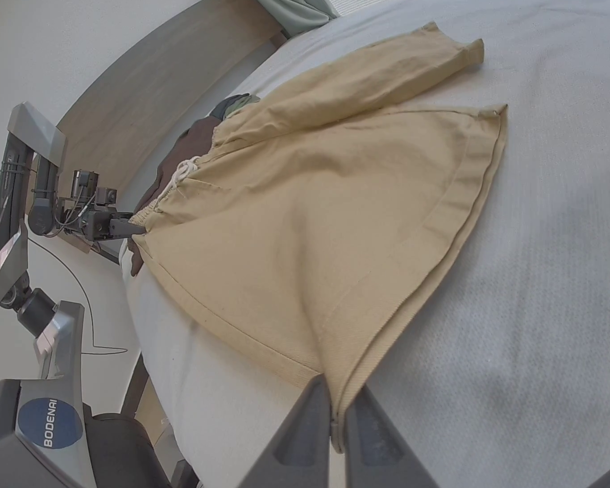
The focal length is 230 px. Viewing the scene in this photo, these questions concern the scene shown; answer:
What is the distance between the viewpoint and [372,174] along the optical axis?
0.535 feet

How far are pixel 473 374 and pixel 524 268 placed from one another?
0.06 m

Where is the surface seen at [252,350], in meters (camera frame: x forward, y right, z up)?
(0.136, -0.034, -0.066)

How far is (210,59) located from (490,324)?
1.35 metres

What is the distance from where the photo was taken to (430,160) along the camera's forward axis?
0.14 metres

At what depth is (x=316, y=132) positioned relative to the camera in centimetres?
25.2

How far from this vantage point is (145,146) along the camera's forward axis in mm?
818

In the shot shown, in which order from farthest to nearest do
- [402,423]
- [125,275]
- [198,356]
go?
[125,275], [198,356], [402,423]

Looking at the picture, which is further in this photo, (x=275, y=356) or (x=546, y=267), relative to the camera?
(x=275, y=356)

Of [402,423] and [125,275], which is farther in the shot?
[125,275]

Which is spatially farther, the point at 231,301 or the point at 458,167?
the point at 231,301

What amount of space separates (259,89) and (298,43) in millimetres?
507

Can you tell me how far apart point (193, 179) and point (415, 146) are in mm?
303

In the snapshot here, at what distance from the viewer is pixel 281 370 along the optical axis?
11.8 centimetres

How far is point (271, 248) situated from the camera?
181 mm

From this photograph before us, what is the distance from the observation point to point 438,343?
9.2cm

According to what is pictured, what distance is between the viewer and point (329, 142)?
21.0 cm

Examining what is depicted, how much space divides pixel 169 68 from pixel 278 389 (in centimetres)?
123.3

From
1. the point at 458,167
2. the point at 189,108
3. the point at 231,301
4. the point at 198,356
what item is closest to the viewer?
the point at 458,167

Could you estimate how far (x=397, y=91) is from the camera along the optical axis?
0.649 feet

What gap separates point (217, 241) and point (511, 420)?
0.25 metres

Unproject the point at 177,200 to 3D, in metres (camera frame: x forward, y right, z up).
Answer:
(0.339, -0.200, 0.068)

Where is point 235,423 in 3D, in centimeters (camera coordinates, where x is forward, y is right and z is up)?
(13.7, -5.4, -12.8)
